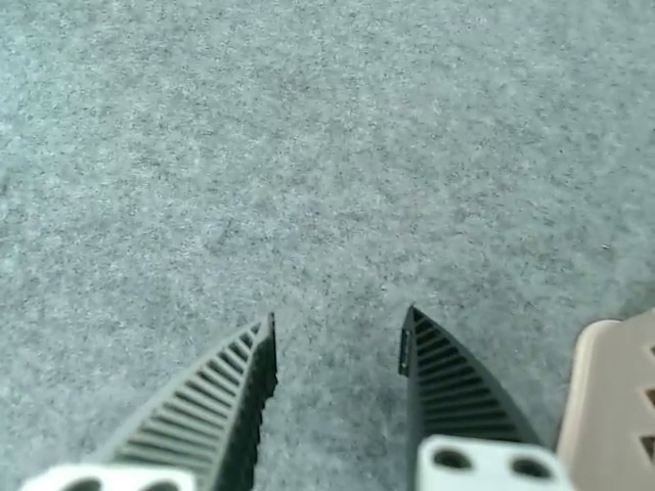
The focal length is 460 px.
Query: For this image, is the camera closer to pixel (x=325, y=312) or not, when compared with pixel (x=100, y=63)?
Result: yes
Query: Camera distance of pixel (x=146, y=352)?
Result: 17.5 centimeters
Query: What distance is pixel (x=251, y=276) from the camera at?
Result: 18.7 centimeters
Query: Camera-to-pixel (x=64, y=78) range?
Result: 21.2 centimeters
Query: Give me the range from the camera to pixel (x=627, y=163).
Result: 21.8 centimeters
Query: Quick one: depth of pixel (x=243, y=143)?
Result: 20.7 centimeters
Query: How far does pixel (x=64, y=78) sit from pixel (x=243, y=143)?
Result: 8.7 centimeters
